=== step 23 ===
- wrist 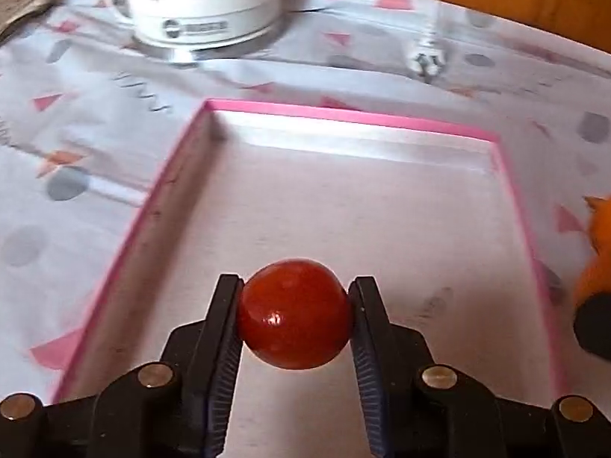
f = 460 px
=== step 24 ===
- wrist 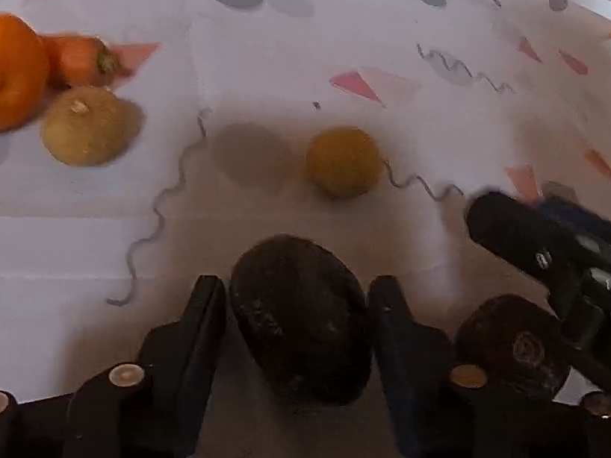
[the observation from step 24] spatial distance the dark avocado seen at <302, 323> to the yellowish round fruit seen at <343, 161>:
3 inches
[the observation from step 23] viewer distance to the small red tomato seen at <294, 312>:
4 inches
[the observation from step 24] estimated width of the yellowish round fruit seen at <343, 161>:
1 inch
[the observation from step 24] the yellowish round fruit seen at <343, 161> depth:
6 inches
